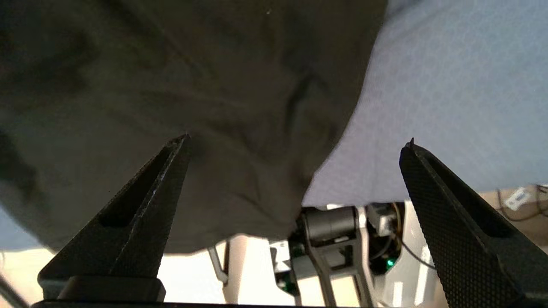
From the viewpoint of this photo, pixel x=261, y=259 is 63cm away.
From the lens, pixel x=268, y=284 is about 65cm away.
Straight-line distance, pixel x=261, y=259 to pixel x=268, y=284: 7cm.
